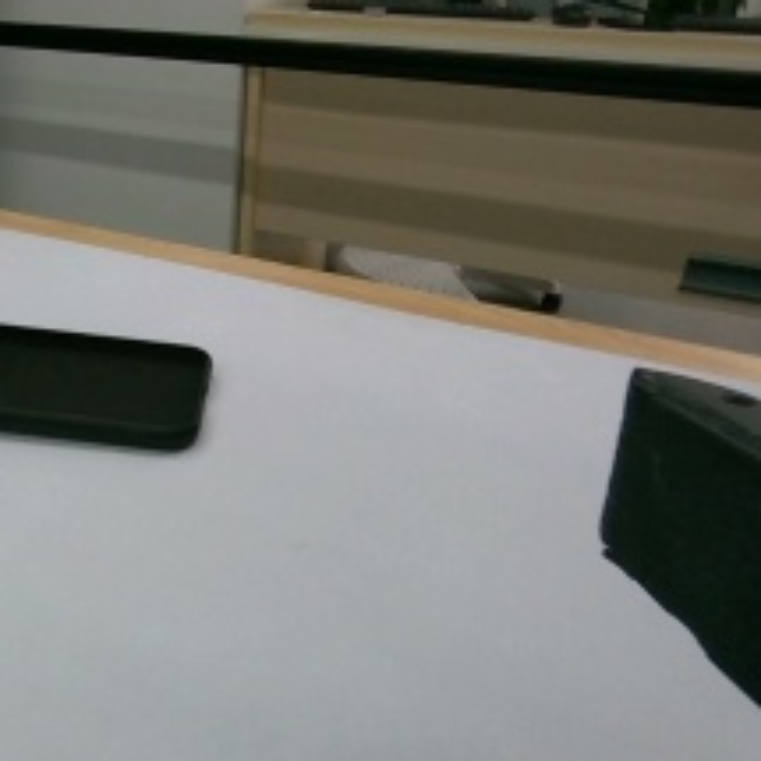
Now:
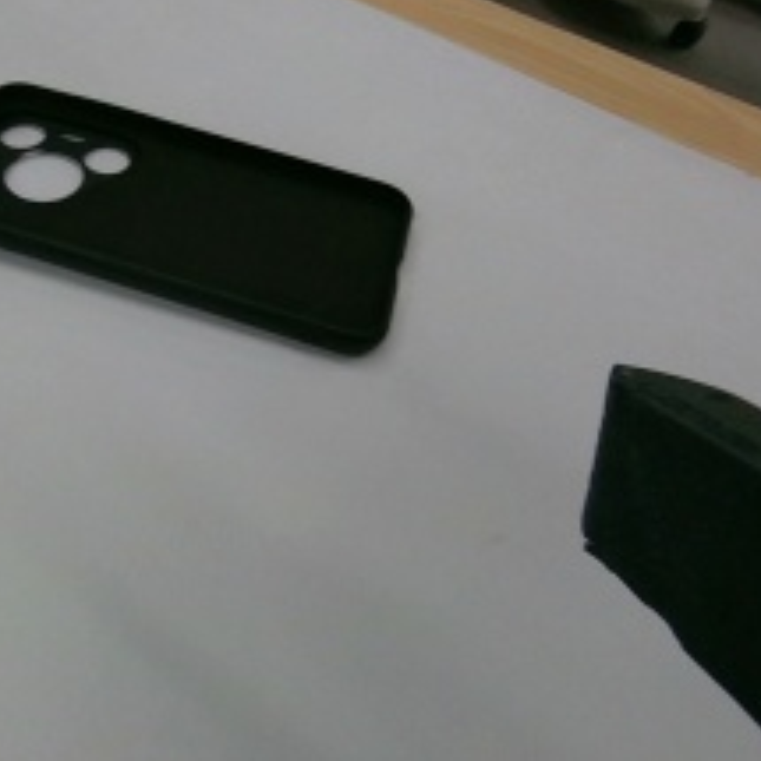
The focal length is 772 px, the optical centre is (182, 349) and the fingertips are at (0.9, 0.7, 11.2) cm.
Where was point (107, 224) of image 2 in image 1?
out of view
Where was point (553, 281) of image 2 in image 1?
[330, 395]
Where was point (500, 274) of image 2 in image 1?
[287, 394]
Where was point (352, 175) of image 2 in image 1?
[161, 344]
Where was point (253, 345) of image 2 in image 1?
[93, 452]
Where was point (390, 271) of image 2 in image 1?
[198, 396]
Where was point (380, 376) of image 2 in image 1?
[198, 462]
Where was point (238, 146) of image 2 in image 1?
[71, 336]
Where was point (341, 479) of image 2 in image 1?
[174, 525]
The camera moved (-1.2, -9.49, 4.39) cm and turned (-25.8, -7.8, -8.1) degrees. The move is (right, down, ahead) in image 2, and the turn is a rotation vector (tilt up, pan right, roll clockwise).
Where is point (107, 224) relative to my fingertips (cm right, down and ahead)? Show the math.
Same point in image 1: out of view, so can't triangulate
Estimated depth ≈ 27.1 cm
Right of the camera = (x - centre x) · depth / focal length = (107 - 182) · 27.1 / 772 = -2.6 cm
Down from the camera = (y - centre y) · depth / focal length = (224 - 349) · 27.1 / 772 = -4.4 cm
Offset = (right, down, depth) - fingertips = (-2.6, -4.4, 27.1) - (0.9, 0.7, 11.2) = (-3.5, -5.1, 15.9) cm
Between the fingers? no
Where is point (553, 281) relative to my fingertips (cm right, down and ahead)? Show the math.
Same point in image 1: (330, 395)
Lens distortion: small
Corrected for the turn = (330, 395) rotated by (25.8, 7.8, 8.1) degrees = (477, 59)
Parallax in y = 59 - 281 = -222 px
Pixels from centre = 59 - 349 = -290 px
Depth = (focal length · move down - pixels from centre · move ahead) / parallax = (772 · (-9.49) - (-290) · 4.39) / (-222) = (-7326.28 - (-1273.1)) / (-222) = -6053.18 / (-222) = 27.3 cm
Right of the camera = (x - centre x) · depth / focal length = (553 - 182) · 27.3 / 772 = 13.1 cm
Down from the camera = (y - centre y) · depth / focal length = (281 - 349) · 27.3 / 772 = -2.4 cm
Offset = (right, down, depth) - fingertips = (13.1, -2.4, 27.3) - (0.9, 0.7, 11.2) = (12.2, -3.1, 16.1) cm
Between the fingers? no
